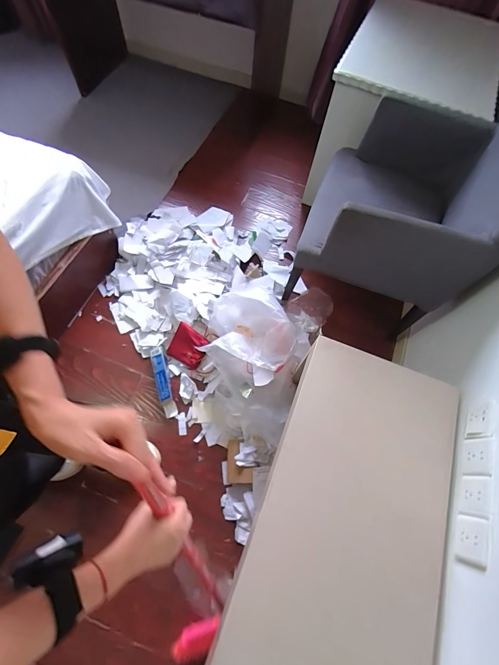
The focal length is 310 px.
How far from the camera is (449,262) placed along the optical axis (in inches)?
33.31

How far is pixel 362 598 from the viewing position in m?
0.838

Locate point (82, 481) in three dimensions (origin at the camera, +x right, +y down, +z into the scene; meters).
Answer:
(-0.601, 0.537, 1.120)

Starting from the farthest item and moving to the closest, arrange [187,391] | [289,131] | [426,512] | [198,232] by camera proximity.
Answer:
[289,131] > [198,232] > [187,391] > [426,512]

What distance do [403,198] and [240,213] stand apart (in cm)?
86.3

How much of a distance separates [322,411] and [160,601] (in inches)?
30.74

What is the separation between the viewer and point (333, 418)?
0.930 meters

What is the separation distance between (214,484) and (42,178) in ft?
4.230

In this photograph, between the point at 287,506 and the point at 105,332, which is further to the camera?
the point at 105,332

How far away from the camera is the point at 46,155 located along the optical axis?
3.830 ft

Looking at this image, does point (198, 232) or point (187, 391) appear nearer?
point (187, 391)

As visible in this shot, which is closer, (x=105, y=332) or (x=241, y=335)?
(x=241, y=335)

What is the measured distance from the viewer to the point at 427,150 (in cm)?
114.4

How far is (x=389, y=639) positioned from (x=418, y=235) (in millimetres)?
1027

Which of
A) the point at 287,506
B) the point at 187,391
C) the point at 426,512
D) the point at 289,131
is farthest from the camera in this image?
the point at 289,131

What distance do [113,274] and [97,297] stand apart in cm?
13.5

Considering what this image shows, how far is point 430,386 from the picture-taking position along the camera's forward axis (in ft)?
2.737

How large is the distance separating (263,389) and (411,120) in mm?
1122

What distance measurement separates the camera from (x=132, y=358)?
1324 mm

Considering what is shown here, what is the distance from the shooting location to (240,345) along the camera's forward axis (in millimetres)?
1147

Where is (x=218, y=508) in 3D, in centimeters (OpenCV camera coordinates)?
(-11.2, 62.7, 111.8)

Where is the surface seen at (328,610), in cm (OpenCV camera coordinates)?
(21.3, 75.7, 85.9)

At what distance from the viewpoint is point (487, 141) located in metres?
1.000
